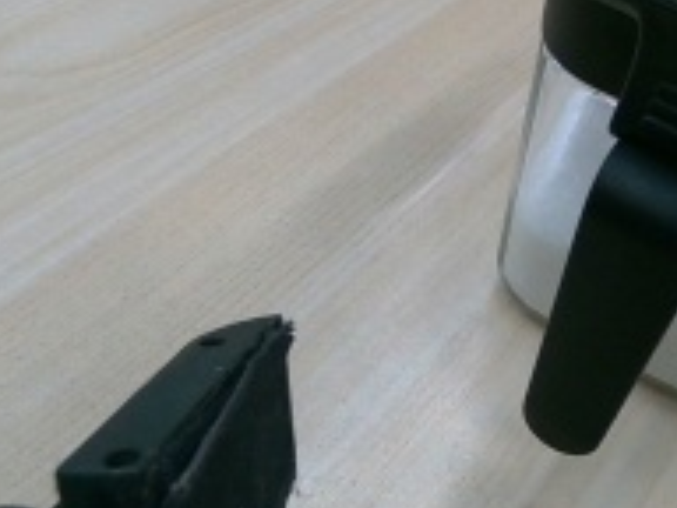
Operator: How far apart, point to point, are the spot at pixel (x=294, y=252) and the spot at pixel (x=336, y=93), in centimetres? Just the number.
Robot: 6.1
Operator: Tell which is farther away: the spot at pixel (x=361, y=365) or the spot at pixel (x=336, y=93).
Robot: spot at pixel (x=336, y=93)
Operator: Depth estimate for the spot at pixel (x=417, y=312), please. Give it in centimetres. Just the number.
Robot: 17.5
